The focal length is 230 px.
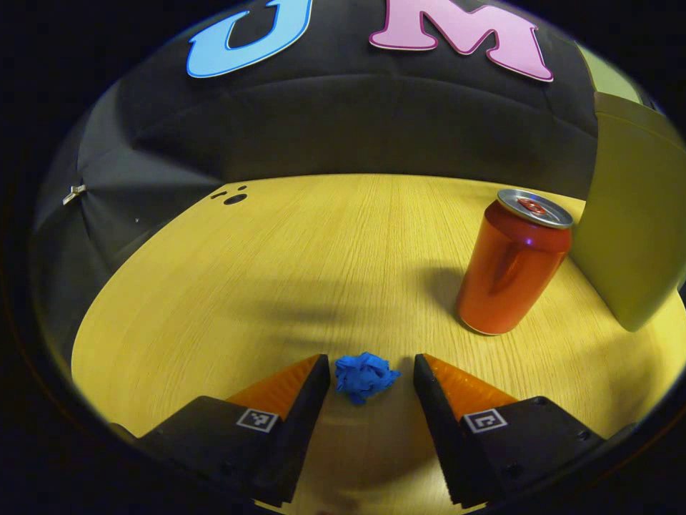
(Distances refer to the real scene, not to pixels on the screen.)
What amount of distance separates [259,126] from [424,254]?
45.3 centimetres

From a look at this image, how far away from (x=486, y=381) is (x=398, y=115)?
47.0 centimetres

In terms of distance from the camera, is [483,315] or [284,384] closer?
[284,384]

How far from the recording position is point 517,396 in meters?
0.093

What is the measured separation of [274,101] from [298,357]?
0.499m

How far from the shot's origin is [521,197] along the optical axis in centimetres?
11.0

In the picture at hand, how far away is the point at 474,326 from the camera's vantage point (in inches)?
5.71

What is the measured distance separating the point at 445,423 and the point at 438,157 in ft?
1.615

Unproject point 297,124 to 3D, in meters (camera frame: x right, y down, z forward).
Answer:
(-0.102, -0.311, 0.393)

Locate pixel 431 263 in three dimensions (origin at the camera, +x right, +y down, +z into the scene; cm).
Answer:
(9.0, 0.7, 22.2)

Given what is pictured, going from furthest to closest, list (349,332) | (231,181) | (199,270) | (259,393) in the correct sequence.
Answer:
(231,181), (199,270), (349,332), (259,393)

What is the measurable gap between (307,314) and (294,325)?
0.60 inches

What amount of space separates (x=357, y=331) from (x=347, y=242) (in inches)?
5.15

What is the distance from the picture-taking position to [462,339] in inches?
5.69

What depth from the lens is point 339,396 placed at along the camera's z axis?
121 millimetres

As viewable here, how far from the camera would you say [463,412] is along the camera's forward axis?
0.061 m

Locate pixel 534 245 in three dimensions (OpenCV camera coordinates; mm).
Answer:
(101, -8, 90)

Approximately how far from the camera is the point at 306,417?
3.17 inches

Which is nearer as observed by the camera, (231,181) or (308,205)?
(308,205)

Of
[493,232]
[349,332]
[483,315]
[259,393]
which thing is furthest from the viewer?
[349,332]

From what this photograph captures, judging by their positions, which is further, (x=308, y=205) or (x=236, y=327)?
(x=308, y=205)

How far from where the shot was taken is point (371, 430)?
0.099 metres

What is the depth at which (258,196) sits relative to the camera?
0.436 meters
